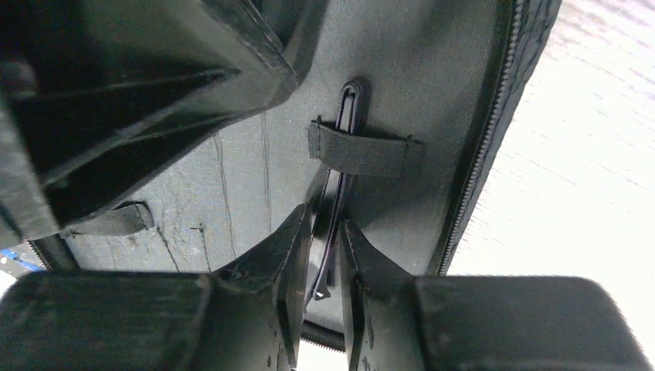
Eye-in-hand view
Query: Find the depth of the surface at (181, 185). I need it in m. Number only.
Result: 0.158
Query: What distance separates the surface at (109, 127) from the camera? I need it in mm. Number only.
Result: 61
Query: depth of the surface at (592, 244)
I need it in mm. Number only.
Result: 126
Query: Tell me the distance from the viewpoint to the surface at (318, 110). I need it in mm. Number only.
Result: 121
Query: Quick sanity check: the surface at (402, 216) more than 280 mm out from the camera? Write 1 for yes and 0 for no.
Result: 0
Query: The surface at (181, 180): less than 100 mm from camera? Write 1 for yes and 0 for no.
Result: 0
